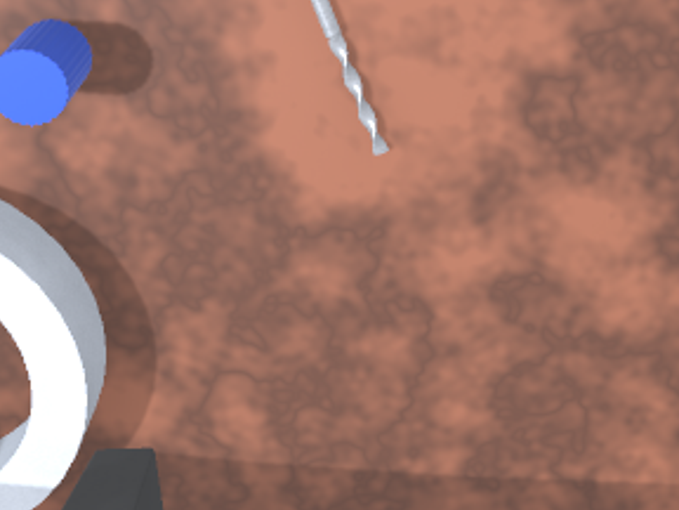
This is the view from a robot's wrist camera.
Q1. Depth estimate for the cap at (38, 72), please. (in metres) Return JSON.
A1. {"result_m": 0.333}

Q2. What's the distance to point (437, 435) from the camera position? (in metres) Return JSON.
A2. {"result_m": 0.405}

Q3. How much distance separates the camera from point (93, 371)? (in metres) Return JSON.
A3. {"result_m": 0.383}

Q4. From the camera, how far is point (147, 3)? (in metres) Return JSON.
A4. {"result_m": 0.351}

